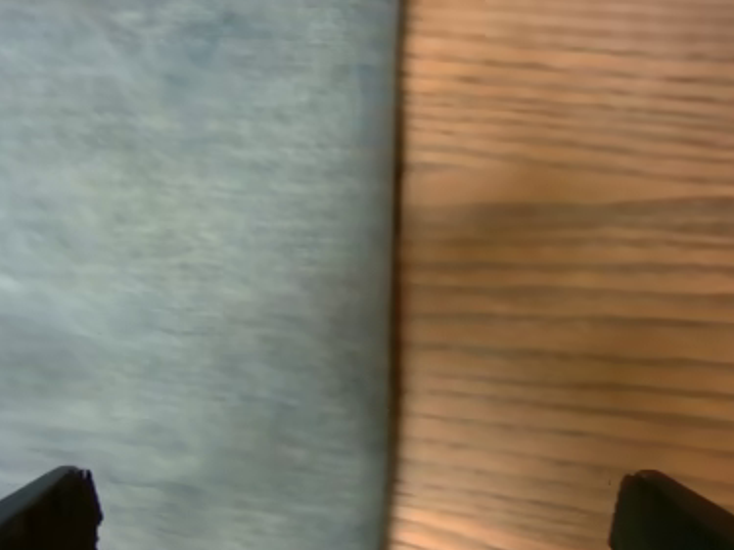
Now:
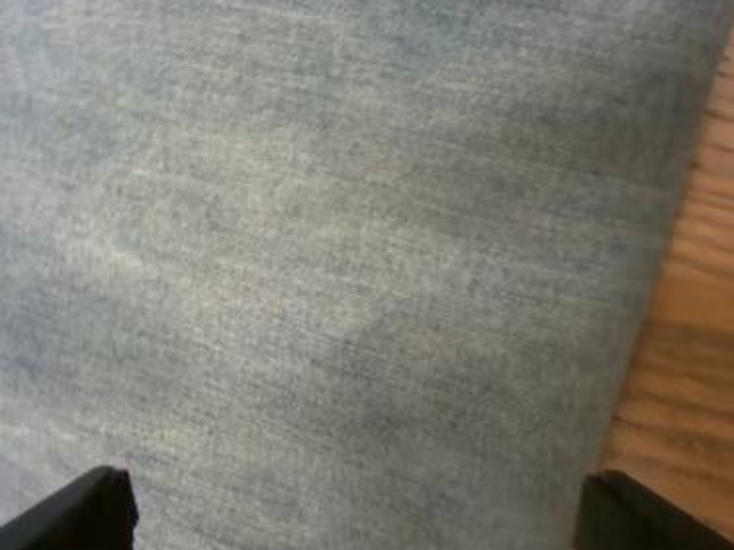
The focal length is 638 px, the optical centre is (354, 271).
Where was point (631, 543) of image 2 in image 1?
on the gripper
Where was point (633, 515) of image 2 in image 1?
on the gripper
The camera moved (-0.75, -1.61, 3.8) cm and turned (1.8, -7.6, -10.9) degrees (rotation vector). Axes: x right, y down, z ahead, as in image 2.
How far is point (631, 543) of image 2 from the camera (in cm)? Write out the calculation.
Match in image 1: it moves with the camera, so can't triangulate
Depth ≈ 7.8 cm
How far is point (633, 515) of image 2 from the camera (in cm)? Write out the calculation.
Match in image 1: it moves with the camera, so can't triangulate
Depth ≈ 7.7 cm
